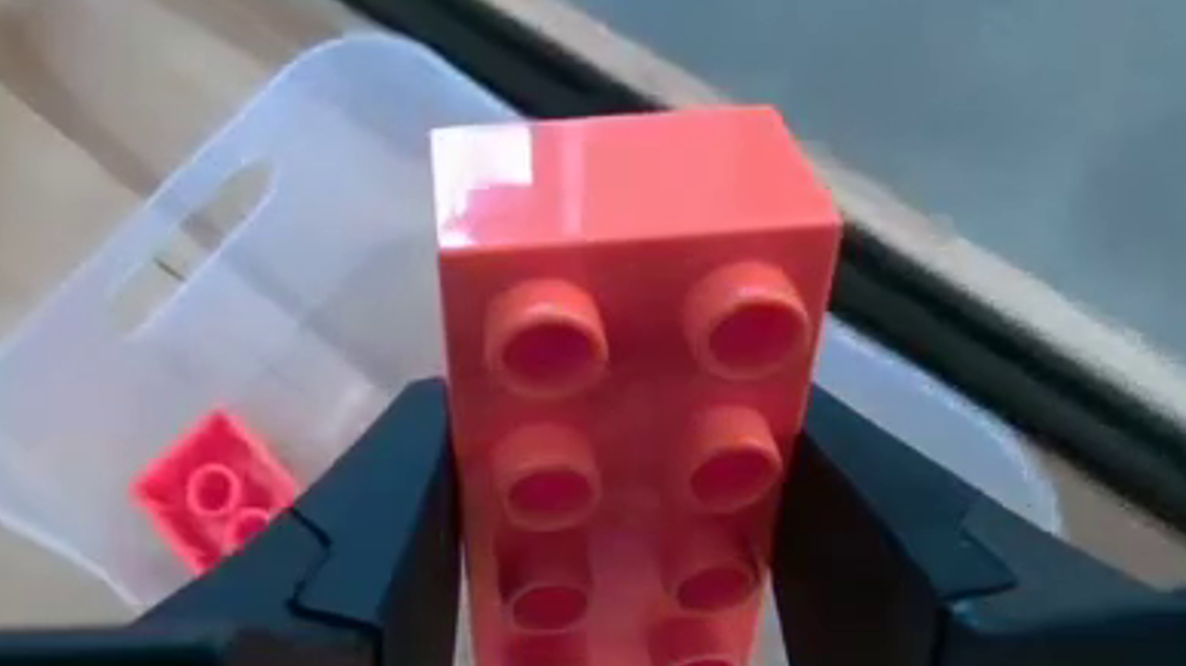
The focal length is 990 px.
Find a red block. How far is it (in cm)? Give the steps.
Location: (215, 490)
Opposite edges: (163, 533), (264, 445)
Apparent size = sqrt((264 - 163)**2 + (533 - 445)**2) = 134 px
Physical size ~ 3.4 cm
Distance = focal length * physical size / apparent size = 990 * 3.4 / 134 = 25.1 cm
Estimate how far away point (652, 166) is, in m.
0.09
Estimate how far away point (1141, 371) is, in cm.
26.9
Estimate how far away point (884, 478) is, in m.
0.08
